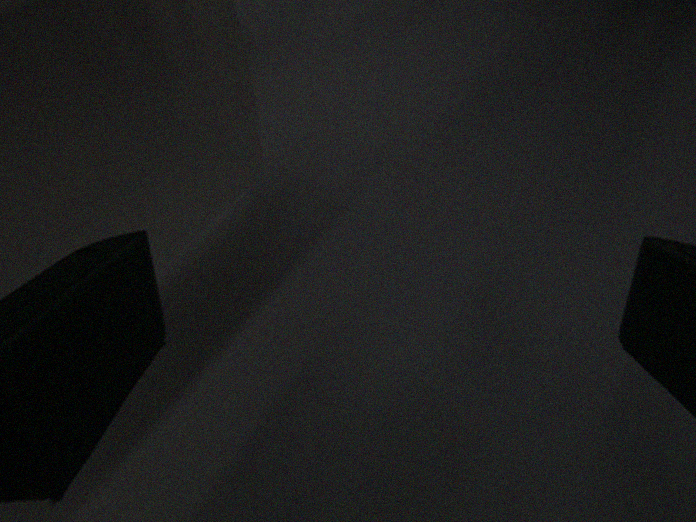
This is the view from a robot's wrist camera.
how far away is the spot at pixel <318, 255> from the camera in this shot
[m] 0.161
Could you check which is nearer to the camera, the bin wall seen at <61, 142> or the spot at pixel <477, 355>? bin wall seen at <61, 142>
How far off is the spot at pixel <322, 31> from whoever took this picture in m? 0.242
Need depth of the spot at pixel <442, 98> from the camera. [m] 0.207
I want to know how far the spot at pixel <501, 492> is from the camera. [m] 0.116
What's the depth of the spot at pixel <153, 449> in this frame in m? 0.127
